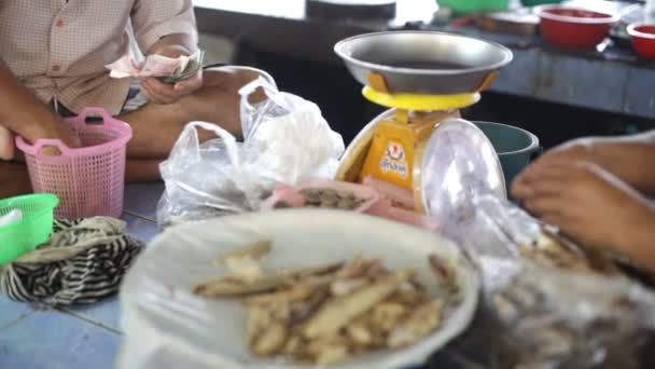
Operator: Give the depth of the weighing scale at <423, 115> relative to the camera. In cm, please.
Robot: 167.0 centimetres
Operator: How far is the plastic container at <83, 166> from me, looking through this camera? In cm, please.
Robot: 182.2 centimetres
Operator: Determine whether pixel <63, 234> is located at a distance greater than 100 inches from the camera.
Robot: No
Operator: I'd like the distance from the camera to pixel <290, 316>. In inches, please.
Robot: 52.3 inches
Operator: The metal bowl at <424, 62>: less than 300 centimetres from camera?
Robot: Yes
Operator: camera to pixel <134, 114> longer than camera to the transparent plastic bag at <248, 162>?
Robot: Yes
